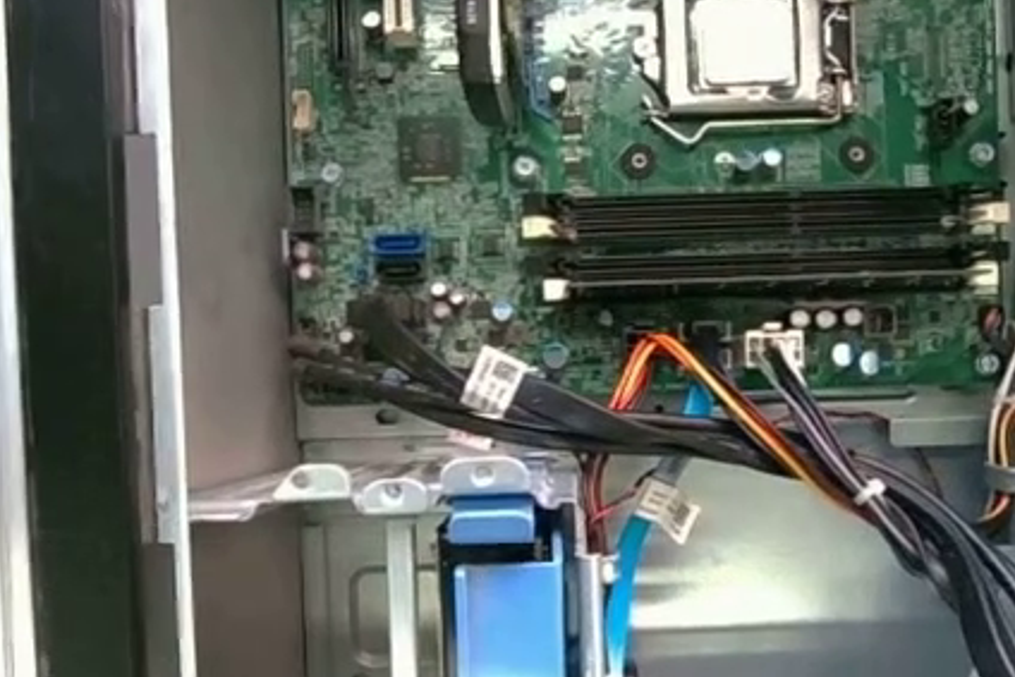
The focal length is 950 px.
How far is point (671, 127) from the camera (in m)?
0.322
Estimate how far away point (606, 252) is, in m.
0.319
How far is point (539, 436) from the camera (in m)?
0.269
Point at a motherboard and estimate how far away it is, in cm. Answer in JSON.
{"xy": [625, 84], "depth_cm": 32.5}
